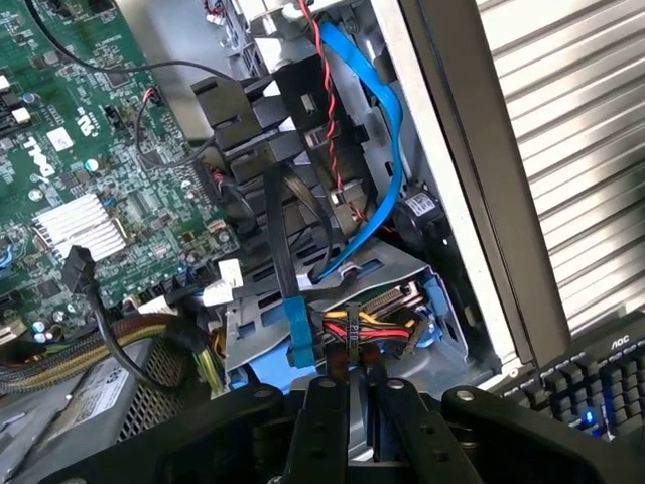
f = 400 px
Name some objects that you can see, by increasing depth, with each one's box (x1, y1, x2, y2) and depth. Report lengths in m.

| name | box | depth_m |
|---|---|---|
| green motherboard | [0, 0, 238, 326] | 0.272 |
| silver heatsink | [33, 194, 126, 261] | 0.272 |
| black keyboard | [495, 313, 645, 441] | 0.395 |

